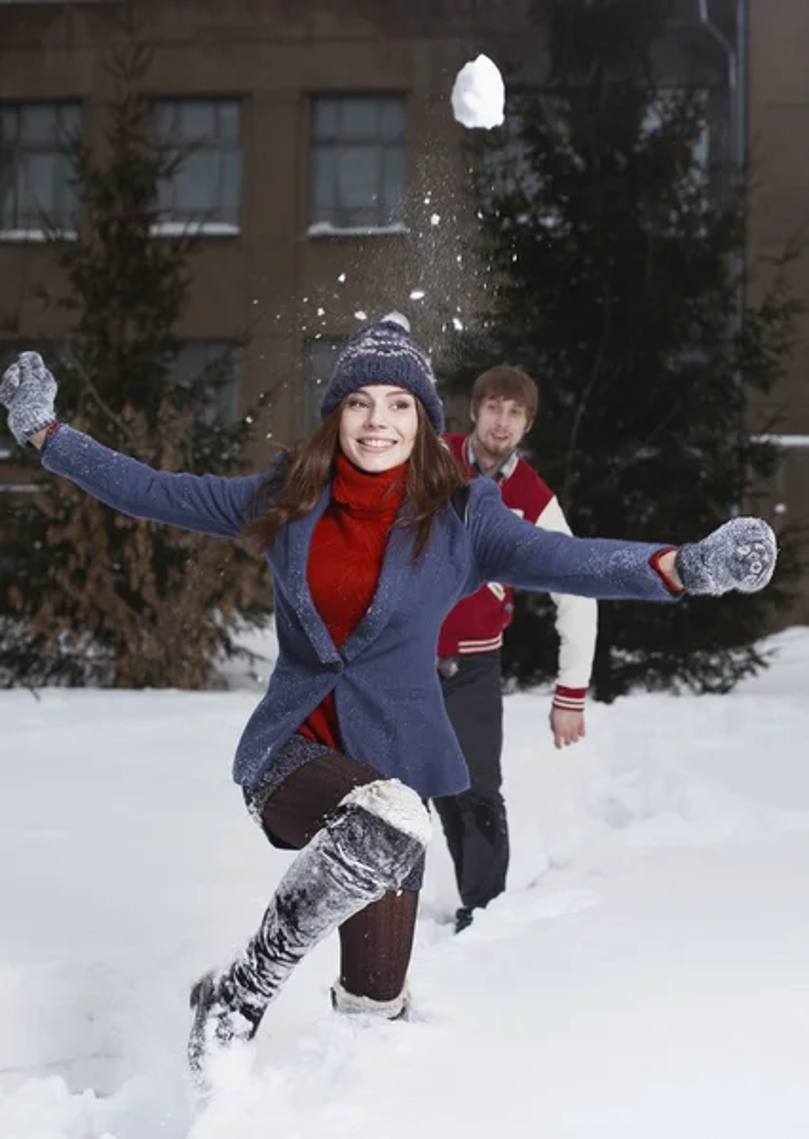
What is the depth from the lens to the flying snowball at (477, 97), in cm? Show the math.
Opposite edges: (481, 54), (481, 129)
Actual size across the view ≈ 34.2 cm
Size in pixels = 129 - 54 = 75 px
Focal length ≈ 1610 px
Distance = focal length * actual size / size in pixels = 1610 * 34.2 / 75 = 734.2 cm
